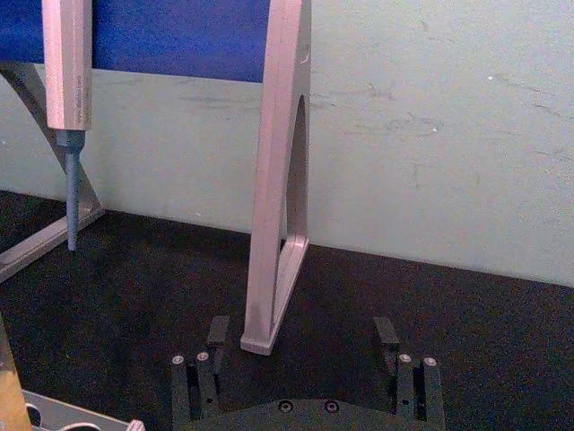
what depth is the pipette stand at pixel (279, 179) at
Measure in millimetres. around 249 millimetres
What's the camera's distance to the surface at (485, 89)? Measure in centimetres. around 32.0 centimetres
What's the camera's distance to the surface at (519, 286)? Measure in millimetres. around 371 millimetres
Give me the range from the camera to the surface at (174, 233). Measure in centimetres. around 44.2 centimetres
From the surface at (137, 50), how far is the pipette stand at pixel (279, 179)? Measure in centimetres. around 13.9 centimetres
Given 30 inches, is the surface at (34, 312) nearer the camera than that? yes
